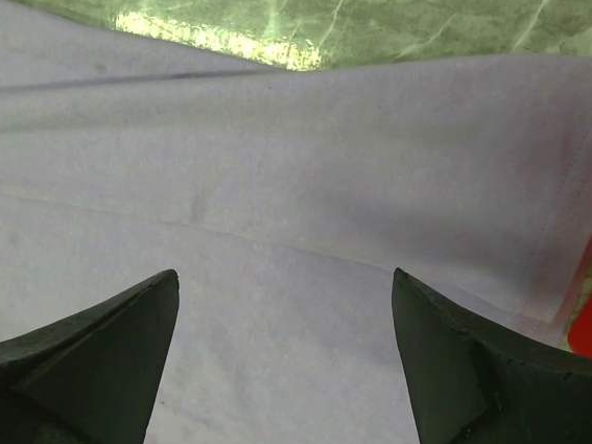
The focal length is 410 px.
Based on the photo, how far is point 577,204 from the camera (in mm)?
189

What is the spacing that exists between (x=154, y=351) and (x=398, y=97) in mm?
150

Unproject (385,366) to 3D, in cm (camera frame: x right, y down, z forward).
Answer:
(5.2, 8.3, 23.3)

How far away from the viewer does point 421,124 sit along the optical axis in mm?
193

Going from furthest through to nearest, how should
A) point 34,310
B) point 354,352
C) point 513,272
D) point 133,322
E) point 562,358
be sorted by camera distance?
point 34,310 → point 354,352 → point 513,272 → point 133,322 → point 562,358

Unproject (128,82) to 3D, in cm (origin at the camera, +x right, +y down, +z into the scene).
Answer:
(-8.8, -7.4, 21.7)

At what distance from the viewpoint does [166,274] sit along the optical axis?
0.14 metres

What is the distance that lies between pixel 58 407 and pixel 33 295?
0.781 feet

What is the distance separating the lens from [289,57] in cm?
19.8

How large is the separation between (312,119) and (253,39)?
1.88 inches

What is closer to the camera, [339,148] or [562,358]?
[562,358]

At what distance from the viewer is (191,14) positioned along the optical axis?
0.660ft

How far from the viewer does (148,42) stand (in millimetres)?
209

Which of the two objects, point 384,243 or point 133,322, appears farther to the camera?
point 384,243

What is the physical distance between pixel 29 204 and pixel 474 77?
10.21 inches

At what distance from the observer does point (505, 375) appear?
65mm

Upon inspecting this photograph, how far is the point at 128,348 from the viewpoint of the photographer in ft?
0.34

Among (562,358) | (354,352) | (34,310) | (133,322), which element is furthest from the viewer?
(34,310)

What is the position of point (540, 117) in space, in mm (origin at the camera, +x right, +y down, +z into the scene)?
(109, -47, 183)

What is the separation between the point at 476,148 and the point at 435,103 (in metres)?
0.03

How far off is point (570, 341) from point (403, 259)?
0.09 metres

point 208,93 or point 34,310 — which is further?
point 34,310

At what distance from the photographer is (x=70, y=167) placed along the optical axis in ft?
0.78
